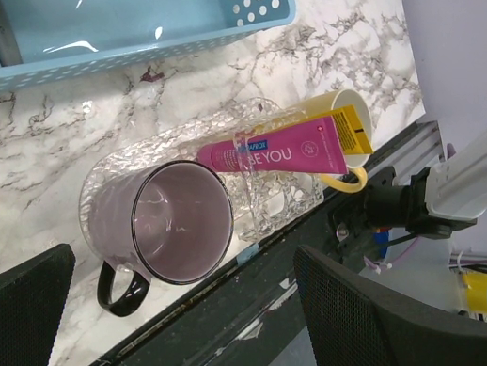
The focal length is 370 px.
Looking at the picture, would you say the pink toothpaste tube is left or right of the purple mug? right
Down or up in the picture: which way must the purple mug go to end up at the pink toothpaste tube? up
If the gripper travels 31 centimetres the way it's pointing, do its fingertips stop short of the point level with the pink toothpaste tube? no
